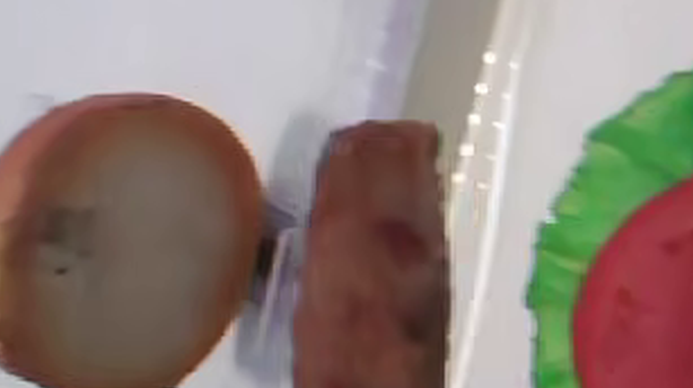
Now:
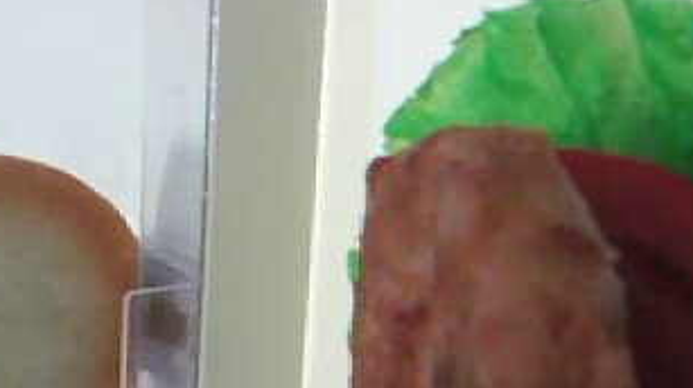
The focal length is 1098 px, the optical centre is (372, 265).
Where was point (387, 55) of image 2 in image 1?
[551, 69]
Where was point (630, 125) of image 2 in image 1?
out of view
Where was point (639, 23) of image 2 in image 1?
out of view
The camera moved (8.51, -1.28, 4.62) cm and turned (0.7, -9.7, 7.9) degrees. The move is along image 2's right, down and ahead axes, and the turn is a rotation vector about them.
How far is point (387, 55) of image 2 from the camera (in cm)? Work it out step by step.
Same point in image 1: (551, 69)
Lens distortion: small
Corrected for the turn = (551, 69) rotated by (-0.7, 9.7, -7.9) degrees = (718, 38)
Disparity in x = 718 - 387 = 331 px
Pixels from centre = 718 - 372 = 346 px
Depth = (focal length * move right - pixels from centre * move ahead) / disparity = (1098 * 8.51 - 346 * 4.62) / 331 = (9343.98 - 1598.52) / 331 = 7745.46 / 331 = 23.4 cm
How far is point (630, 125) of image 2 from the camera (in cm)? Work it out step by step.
Same point in image 1: out of view, so can't triangulate
Depth ≈ 16.0 cm
